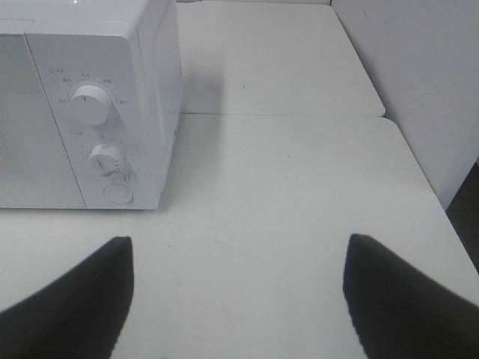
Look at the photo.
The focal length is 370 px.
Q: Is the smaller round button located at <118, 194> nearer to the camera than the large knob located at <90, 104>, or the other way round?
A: The large knob is nearer.
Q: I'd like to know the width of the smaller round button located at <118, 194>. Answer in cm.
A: Roughly 3.6 cm.
